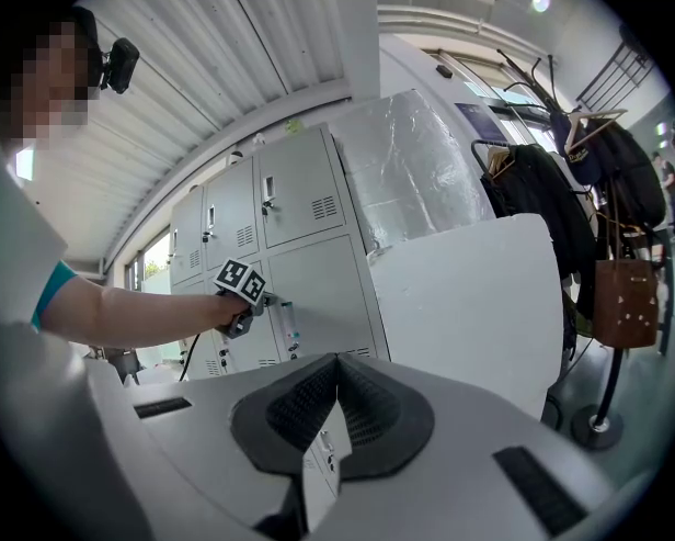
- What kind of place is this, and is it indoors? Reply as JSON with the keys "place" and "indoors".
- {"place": "room with storage lockers", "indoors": true}
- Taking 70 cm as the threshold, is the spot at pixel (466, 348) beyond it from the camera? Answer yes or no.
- No
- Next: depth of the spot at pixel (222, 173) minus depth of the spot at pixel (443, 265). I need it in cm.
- 28.4 cm
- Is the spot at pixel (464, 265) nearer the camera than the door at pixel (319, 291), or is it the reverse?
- The spot at pixel (464, 265)
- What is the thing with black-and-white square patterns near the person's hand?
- A cube with printed markers
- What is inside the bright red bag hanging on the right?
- The bag is brown, and its contents aren't visible.
